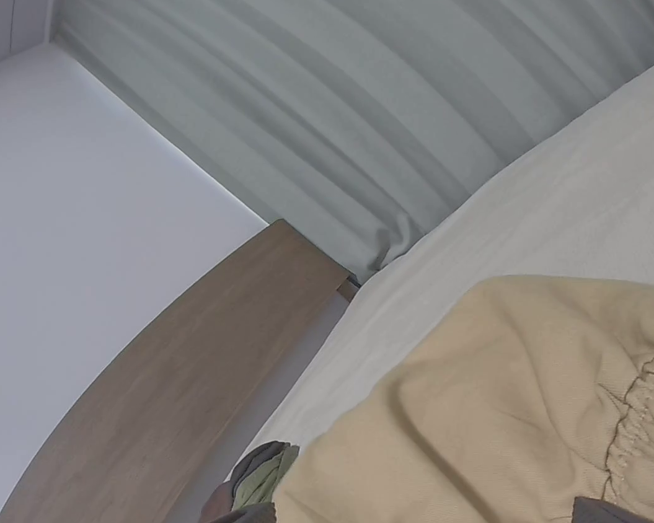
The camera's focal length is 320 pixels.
Question: How far is point (532, 105) from me, looking through this camera, in mm? Answer in a sentence.
Answer: The depth of point (532, 105) is 737 mm.

Question: How far is point (530, 186) from me, looking through this camera, in mm? Answer in a sentence.
Answer: The depth of point (530, 186) is 483 mm.

Question: How far is point (210, 80) from me, looking through this camera, in mm? Answer in a sentence.
Answer: The depth of point (210, 80) is 1248 mm.

